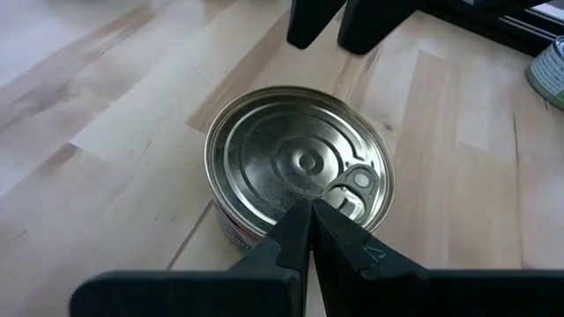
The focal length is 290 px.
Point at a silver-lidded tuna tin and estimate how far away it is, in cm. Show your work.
Position in the image: (294, 149)
Endpoints: (207, 175), (387, 149)
Apparent size = √((387 − 207)² + (175 − 149)²) = 182 px
Actual size ≈ 8.1 cm
Depth = focal length × actual size / apparent size = 290 × 8.1 / 182 = 12.9 cm
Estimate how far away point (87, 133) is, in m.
0.155
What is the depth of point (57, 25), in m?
0.193
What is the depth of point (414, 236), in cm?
15.9
